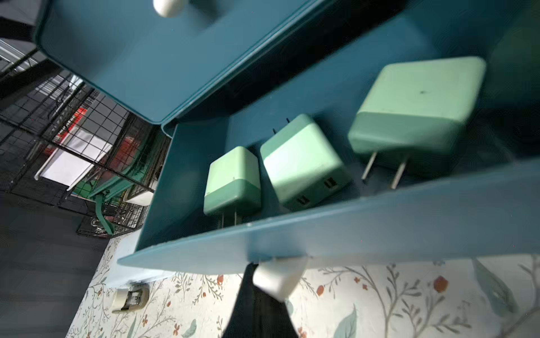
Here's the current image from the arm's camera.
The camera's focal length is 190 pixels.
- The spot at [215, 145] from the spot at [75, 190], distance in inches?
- approximately 14.4 in
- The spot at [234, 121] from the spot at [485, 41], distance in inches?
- approximately 6.6 in
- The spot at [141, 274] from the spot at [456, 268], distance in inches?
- approximately 14.9 in
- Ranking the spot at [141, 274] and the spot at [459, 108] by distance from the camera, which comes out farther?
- the spot at [141, 274]
